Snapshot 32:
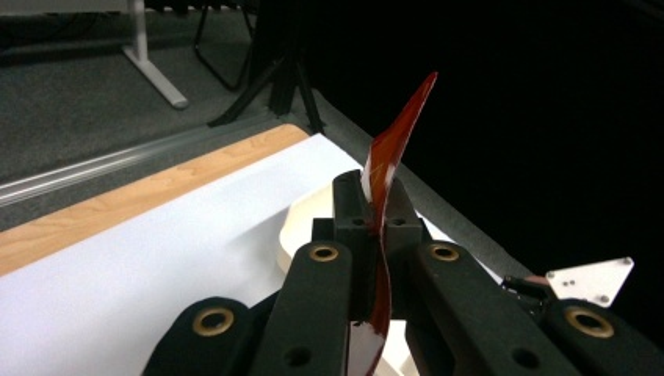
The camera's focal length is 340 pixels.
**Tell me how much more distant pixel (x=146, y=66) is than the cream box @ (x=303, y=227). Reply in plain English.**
Roughly 114.4 centimetres.

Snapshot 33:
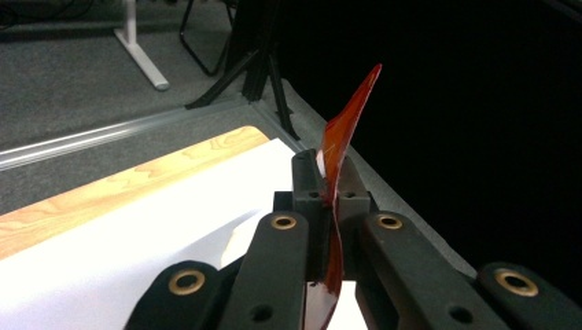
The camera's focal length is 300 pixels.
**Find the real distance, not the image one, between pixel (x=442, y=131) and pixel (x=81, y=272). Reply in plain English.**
Approximately 118.3 centimetres.

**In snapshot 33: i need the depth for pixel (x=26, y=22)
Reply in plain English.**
Looks like 144.5 centimetres.

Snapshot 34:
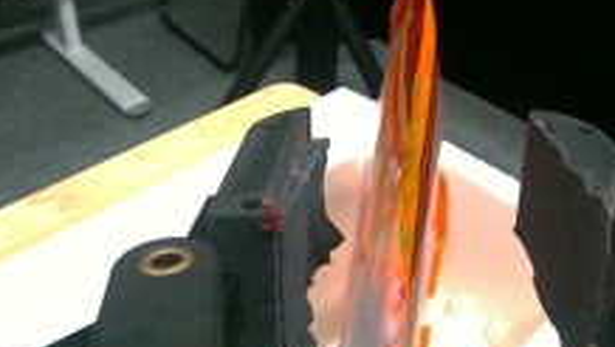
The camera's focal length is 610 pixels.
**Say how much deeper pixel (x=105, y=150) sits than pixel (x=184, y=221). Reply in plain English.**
Just about 104.3 centimetres.

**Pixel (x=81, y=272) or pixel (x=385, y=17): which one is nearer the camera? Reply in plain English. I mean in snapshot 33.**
Looks like pixel (x=81, y=272).

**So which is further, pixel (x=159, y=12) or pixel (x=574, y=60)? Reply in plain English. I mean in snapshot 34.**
Pixel (x=159, y=12) is the more distant one.

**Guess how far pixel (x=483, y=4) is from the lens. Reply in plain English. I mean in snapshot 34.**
About 133.5 centimetres from the camera.

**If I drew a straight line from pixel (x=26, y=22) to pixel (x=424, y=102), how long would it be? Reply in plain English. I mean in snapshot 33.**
About 188.5 centimetres, straight-line.

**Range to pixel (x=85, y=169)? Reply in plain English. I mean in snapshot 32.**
Pixel (x=85, y=169) sits about 113.9 centimetres away.

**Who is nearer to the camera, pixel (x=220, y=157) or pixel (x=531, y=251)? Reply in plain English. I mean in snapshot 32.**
That would be pixel (x=220, y=157).

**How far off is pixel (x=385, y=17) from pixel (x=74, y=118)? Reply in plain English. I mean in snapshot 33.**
Around 129.3 centimetres.

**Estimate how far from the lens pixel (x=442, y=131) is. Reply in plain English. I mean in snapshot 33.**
Depth: 114.6 centimetres.

